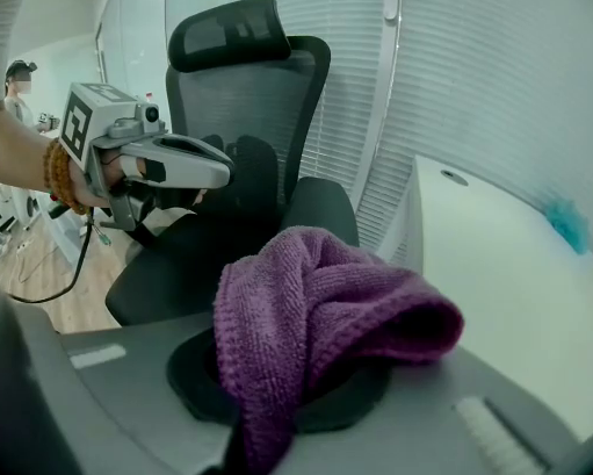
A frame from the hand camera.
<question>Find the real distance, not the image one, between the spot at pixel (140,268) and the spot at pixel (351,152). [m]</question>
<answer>Around 0.691 meters</answer>
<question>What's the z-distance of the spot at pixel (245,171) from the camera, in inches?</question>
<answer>Around 17.7 inches</answer>
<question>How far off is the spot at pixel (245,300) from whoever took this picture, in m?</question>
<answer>Around 0.064 meters</answer>
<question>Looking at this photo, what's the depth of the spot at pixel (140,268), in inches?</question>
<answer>Around 15.1 inches</answer>
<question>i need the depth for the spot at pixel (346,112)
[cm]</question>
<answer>Around 40.4 centimeters</answer>
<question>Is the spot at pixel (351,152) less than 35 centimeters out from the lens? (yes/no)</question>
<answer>No</answer>
